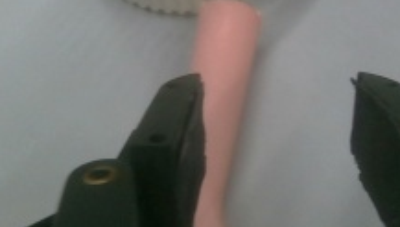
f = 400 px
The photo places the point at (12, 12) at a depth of 22.6 centimeters.
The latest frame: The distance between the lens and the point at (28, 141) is 19.3 centimeters.
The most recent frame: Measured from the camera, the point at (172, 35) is 21.5 centimeters away.
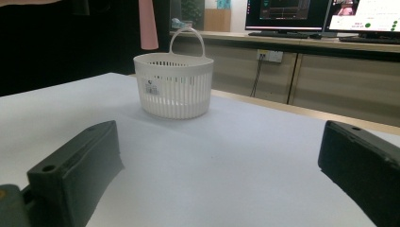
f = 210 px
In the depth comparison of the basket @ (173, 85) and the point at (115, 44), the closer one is the basket @ (173, 85).
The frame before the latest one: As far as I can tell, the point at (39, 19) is 22.3 centimeters from the camera.
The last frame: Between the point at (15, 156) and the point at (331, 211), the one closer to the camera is the point at (331, 211).
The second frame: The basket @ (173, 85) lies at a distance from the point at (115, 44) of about 115.1 centimeters.
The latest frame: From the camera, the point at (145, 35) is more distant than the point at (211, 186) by 10.5 centimeters.
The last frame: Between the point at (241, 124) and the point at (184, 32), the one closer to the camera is the point at (241, 124).
